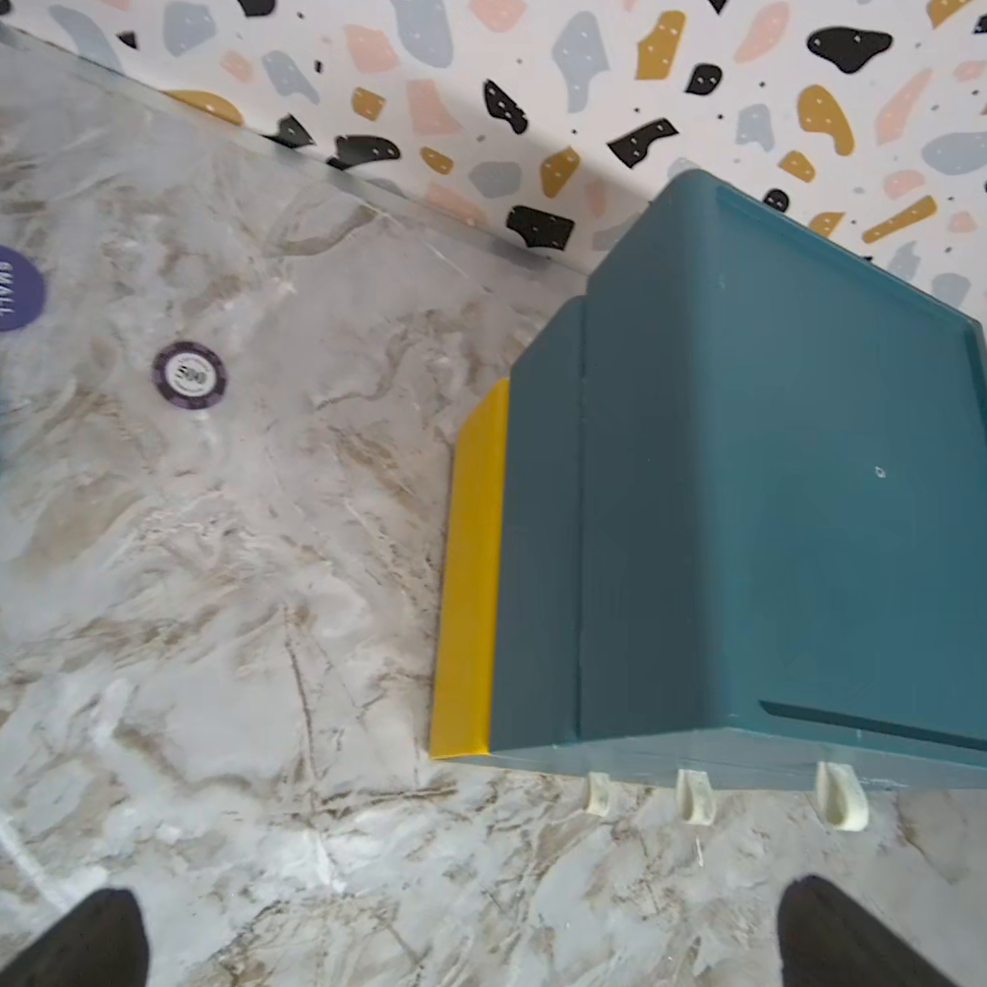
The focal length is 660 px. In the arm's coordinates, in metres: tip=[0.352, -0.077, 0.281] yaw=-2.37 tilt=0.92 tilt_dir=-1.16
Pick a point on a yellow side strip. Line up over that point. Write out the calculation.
Yellow side strip: pixel (474, 535)
Where the gripper would land: (229, 846)
Offset right in the image ~ 0.105 m
Offset up in the image ~ 0.149 m
Image right, in the arm's axes = (cos(yaw), sin(yaw)) = (cos(-2.37), sin(-2.37)) = (-0.717, -0.697)
Image up, in the arm's axes = (-sin(yaw), cos(yaw)) = (0.697, -0.717)
Move = offset right * image right + offset up * image up = 0.105 * (-0.717, -0.697) + 0.149 * (0.697, -0.717) = (0.029, -0.180) m
Goal = tip + move = (0.352, -0.077) + (0.029, -0.180) = (0.381, -0.257) m
Distance to move = sqrt(0.029**2 + (-0.180)**2) = 0.182 m
Lined up before moving (within 0.02 m)? 0.182 >= 0.02, so no
